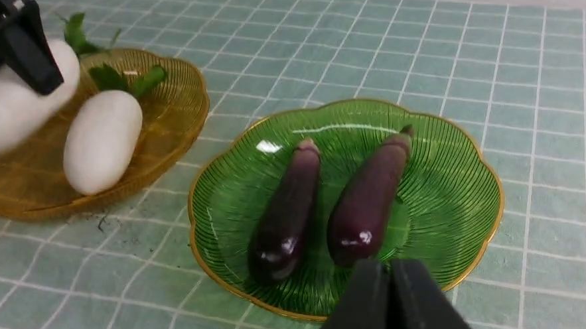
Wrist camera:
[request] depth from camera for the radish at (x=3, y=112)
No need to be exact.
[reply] about 52 cm
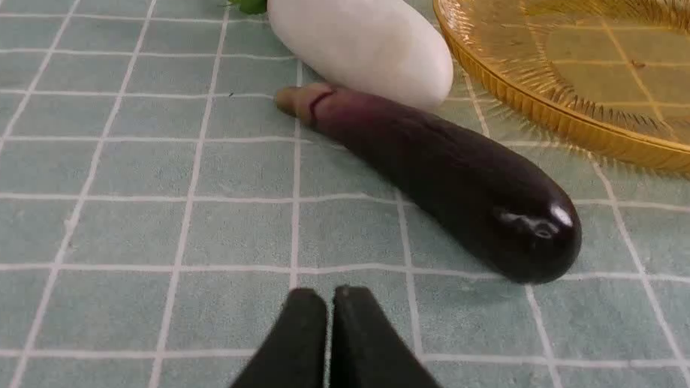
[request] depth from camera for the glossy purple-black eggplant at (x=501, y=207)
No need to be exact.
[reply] about 26 cm
